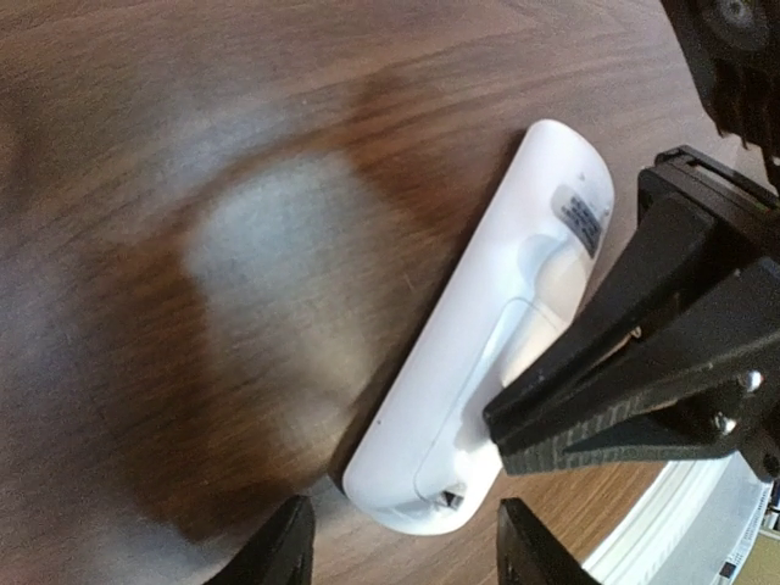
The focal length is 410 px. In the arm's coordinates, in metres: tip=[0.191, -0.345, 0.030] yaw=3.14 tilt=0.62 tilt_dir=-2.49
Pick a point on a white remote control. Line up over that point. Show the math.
White remote control: at (423, 468)
Going straight down, the gripper lands at: (391, 504)
Offset right in the image ≈ 0.008 m
Offset up in the image ≈ 0.010 m
Image right, in the arm's axes = (cos(yaw), sin(yaw)) = (cos(3.14), sin(3.14)) = (-1.000, 0.002)
Image up, in the arm's axes = (-sin(yaw), cos(yaw)) = (-0.002, -1.000)
Move = offset right × image right + offset up × image up = 0.008 × (-1.000, 0.002) + 0.010 × (-0.002, -1.000) = (-0.008, -0.010) m
Goal = tip + move = (0.191, -0.345) + (-0.008, -0.010) = (0.183, -0.355) m
Length of the move = √((-0.008)² + (-0.010)²) = 0.013 m
Lined up before moving (within 0.02 m)? 0.013 < 0.02, so yes
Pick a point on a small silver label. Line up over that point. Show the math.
Small silver label: at (569, 206)
Going straight down, the gripper lands at: (391, 504)
Offset right in the image ≈ 0.059 m
Offset up in the image ≈ 0.081 m
Image right, in the arm's axes = (cos(yaw), sin(yaw)) = (cos(3.14), sin(3.14)) = (-1.000, 0.002)
Image up, in the arm's axes = (-sin(yaw), cos(yaw)) = (-0.002, -1.000)
Move = offset right × image right + offset up × image up = 0.059 × (-1.000, 0.002) + 0.081 × (-0.002, -1.000) = (-0.059, -0.081) m
Goal = tip + move = (0.191, -0.345) + (-0.059, -0.081) = (0.132, -0.426) m
Length of the move = √((-0.059)² + (-0.081)²) = 0.100 m
Lined up before moving (within 0.02 m)? 0.100 ≥ 0.02, so no
